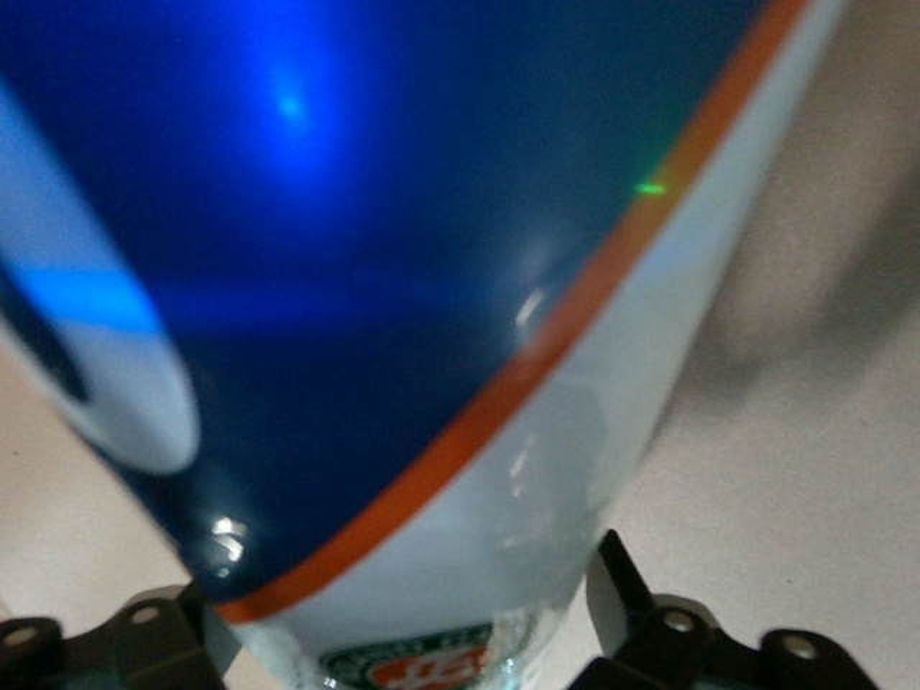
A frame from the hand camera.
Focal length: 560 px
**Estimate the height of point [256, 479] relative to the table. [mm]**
21 millimetres

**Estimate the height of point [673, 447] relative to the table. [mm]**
0 millimetres

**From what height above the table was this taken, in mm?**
91 millimetres

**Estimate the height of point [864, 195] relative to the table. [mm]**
0 millimetres

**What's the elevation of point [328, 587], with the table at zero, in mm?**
41 millimetres

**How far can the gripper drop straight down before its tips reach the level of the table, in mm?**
21 millimetres

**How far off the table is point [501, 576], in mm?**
27 millimetres

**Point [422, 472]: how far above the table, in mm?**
17 millimetres

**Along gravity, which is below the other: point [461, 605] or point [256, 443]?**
point [256, 443]

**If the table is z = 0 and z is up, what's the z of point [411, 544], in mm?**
30 millimetres

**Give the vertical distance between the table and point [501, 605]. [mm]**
33 millimetres

